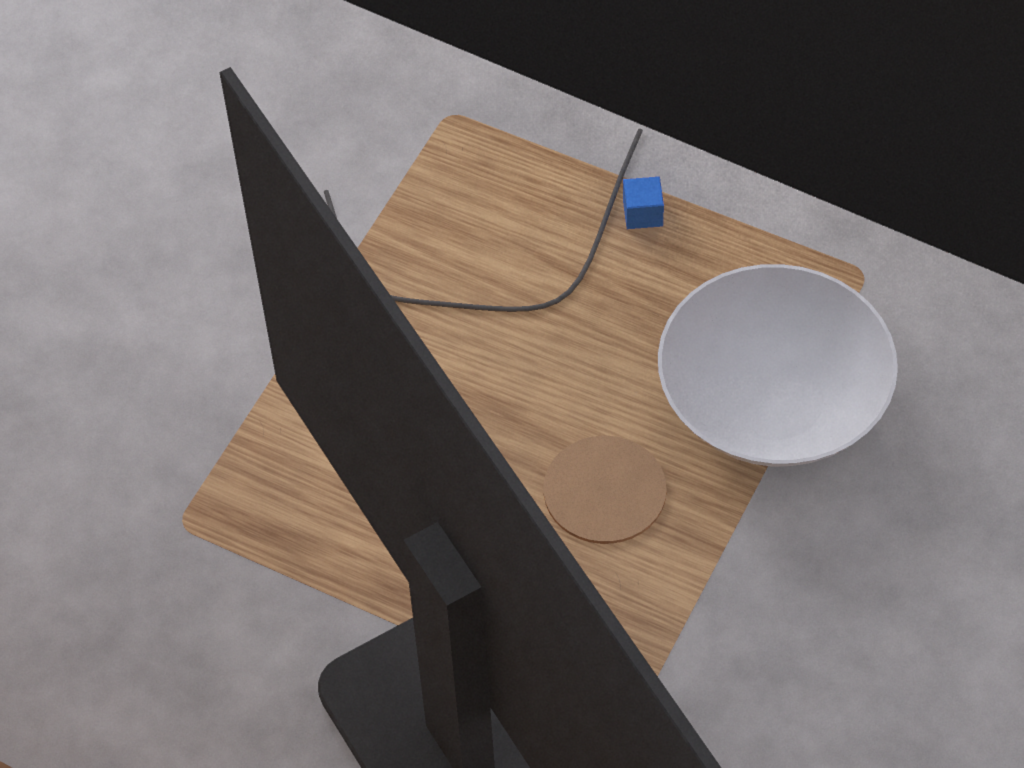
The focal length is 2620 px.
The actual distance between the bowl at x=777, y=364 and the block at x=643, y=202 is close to 0.18 meters.
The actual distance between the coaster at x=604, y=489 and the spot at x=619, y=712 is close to 0.53 meters.
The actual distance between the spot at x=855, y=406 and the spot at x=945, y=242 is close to 0.66 meters.
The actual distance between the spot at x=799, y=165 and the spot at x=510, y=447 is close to 0.75 meters.
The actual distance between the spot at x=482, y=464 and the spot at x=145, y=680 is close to 0.52 meters.
